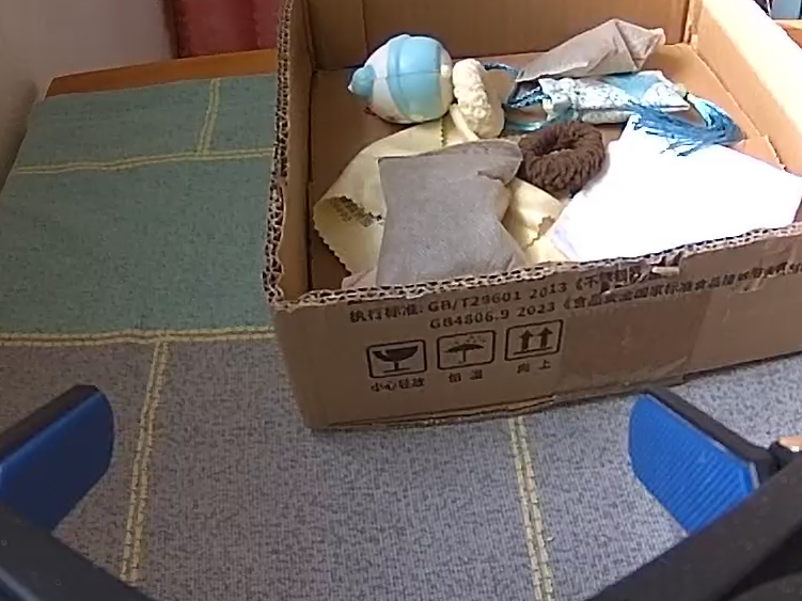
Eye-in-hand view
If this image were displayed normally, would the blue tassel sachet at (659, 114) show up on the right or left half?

Right.

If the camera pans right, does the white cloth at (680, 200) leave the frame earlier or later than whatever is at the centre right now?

Later.

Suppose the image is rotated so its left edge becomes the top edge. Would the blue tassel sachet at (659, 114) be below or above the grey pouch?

Below.

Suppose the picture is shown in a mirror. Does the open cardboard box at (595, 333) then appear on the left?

Yes.

